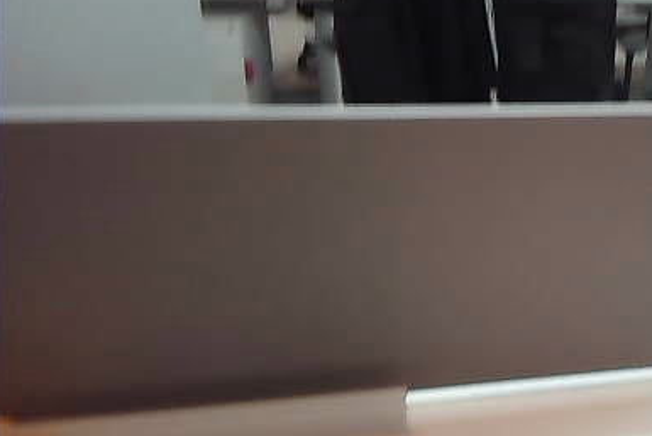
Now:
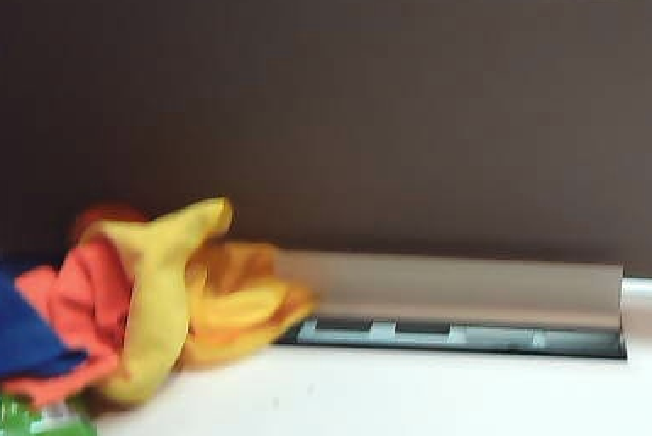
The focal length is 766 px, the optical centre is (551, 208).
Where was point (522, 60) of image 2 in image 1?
[270, 193]
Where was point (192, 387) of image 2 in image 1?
out of view
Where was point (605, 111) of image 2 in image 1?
[369, 234]
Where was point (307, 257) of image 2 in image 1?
[39, 428]
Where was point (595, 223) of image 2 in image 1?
[373, 342]
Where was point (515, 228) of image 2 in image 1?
[286, 359]
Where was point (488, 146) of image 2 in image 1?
[243, 282]
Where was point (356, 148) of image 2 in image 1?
[84, 301]
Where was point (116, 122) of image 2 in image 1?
out of view
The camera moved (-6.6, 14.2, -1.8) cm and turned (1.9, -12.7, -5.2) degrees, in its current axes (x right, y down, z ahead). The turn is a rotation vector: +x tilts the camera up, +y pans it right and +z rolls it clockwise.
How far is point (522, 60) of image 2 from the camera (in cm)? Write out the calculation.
Match in image 1: (270, 193)
Lens distortion: small
With the camera's turn undone = (270, 193) rotated by (-1.9, 12.7, 5.2) degrees = (452, 202)
Disparity in y = 202 - 60 = 142 px
Pixels from centre = 202 - 208 = -6 px
Depth = (focal length * move down - pixels from centre * move ahead) / disparity = (766 * 14.2 - (-6) * (-1.8)) / 142 = (10877.2 - 10.8) / 142 = 10866.4 / 142 = 76.5 cm
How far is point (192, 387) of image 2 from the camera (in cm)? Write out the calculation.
Match in image 1: out of view, so can't triangulate
Depth ≈ 68.5 cm
